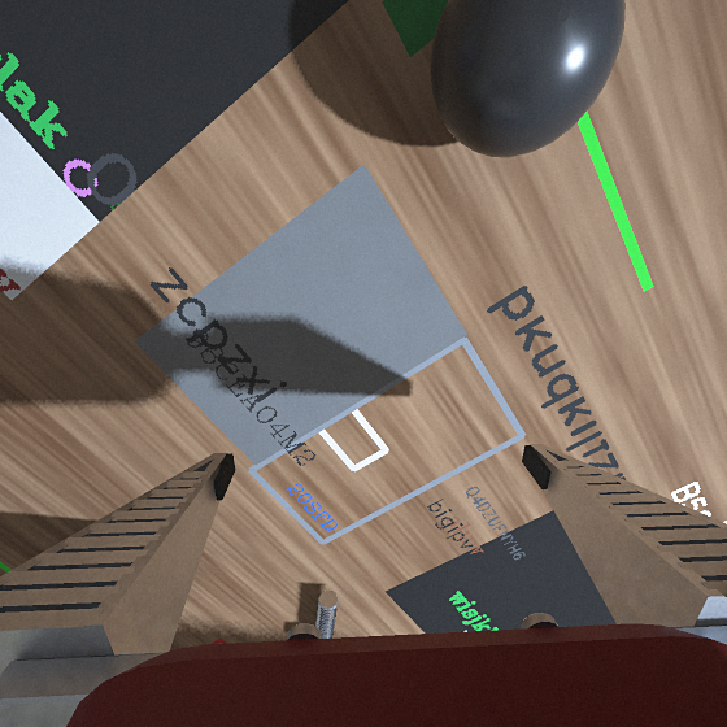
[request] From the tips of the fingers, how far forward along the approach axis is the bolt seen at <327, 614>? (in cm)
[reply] 2.3
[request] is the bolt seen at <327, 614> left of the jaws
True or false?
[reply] true
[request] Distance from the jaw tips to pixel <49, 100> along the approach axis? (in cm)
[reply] 3.7
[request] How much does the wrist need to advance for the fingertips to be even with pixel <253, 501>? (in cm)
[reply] 3.6
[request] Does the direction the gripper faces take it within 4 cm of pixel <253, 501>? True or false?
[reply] false
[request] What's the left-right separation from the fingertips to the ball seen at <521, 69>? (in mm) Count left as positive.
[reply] -27
